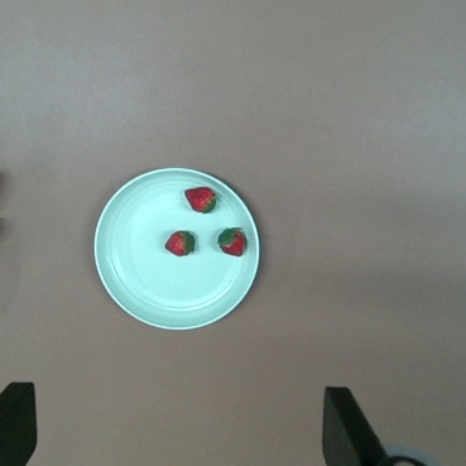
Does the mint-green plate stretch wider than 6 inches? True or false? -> True.
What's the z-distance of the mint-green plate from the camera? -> Approximately 24.2 inches.
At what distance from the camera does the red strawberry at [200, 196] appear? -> The camera is 22.6 inches from the red strawberry at [200, 196].
